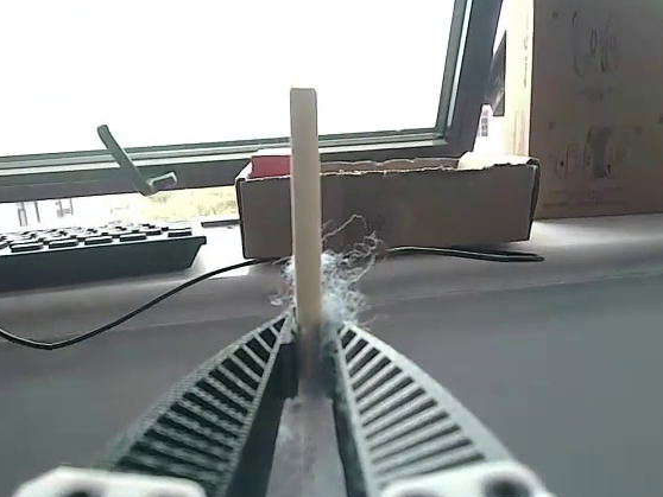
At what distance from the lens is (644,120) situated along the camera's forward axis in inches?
16.09

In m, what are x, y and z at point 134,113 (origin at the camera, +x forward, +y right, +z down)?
(0.689, -0.254, -0.175)

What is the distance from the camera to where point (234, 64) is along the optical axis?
675mm

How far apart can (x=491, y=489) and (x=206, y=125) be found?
2.270 ft

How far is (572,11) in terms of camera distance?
39.0cm

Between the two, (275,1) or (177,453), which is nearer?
(177,453)

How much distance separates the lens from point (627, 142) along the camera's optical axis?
0.414m

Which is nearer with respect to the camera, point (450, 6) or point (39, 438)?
point (39, 438)

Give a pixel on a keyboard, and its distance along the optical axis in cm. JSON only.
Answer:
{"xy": [58, 252], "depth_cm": 30.8}

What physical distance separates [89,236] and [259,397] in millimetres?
270

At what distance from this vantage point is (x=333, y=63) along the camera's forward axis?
0.689m

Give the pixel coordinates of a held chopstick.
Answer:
[304,198]

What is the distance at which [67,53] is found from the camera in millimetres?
643

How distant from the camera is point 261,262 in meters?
0.330

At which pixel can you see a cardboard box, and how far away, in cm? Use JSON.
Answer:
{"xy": [402, 204], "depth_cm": 32.7}

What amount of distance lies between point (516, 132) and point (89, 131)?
532 mm

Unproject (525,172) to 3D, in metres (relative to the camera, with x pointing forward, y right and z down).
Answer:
(0.328, 0.117, -0.046)

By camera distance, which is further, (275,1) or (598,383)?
(275,1)

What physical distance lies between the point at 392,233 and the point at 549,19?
20.7 centimetres

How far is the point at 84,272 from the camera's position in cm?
31.4
